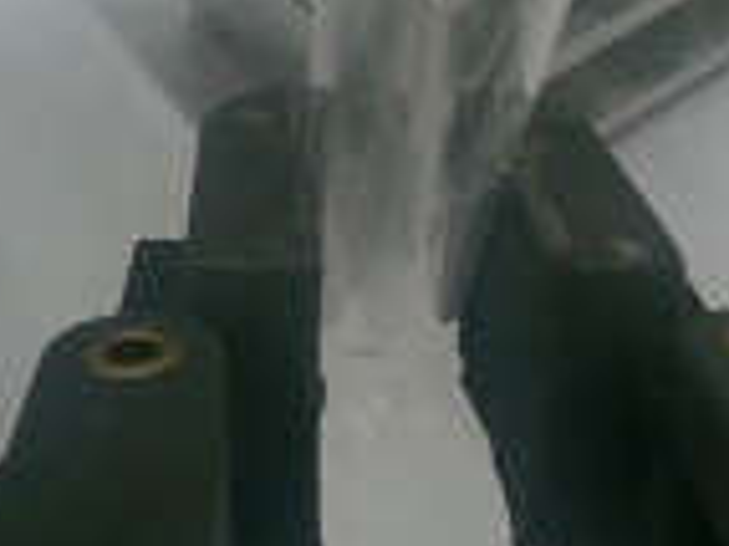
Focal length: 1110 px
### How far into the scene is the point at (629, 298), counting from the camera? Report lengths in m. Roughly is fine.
0.08m

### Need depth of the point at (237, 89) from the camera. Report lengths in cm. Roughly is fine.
27cm

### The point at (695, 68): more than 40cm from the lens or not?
No

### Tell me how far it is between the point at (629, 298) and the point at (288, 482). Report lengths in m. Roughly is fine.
0.03m

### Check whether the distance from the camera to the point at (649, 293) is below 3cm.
No

